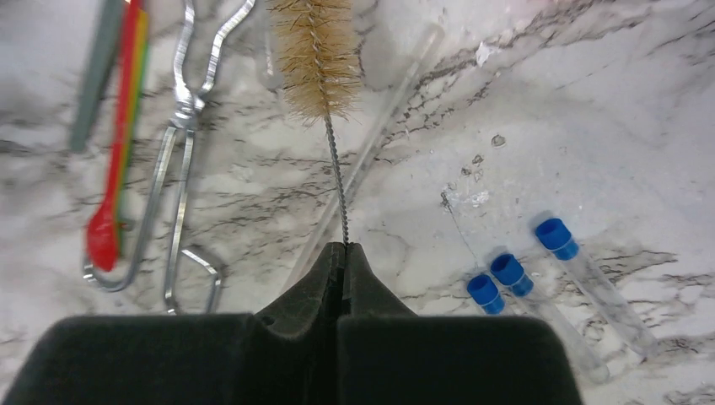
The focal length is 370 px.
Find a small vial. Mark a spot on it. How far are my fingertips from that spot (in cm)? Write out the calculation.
Where the fingertips would meet: at (346, 251), depth ~ 14.9 cm
Small vial: at (552, 232), depth ~ 16.0 cm
Forward = object depth - fingertip depth = 16.0 - 14.9 = 1.1 cm
Right of the fingertips ~ 9.0 cm
Down from the fingertips ~ -0.7 cm
Total distance = sqrt(forward**2 + right**2 + down**2) = sqrt(1.1**2 + 9.0**2 + (-0.7)**2) = 9.1 cm
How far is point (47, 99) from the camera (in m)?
0.178
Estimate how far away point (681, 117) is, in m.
0.151
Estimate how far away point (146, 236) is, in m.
0.195
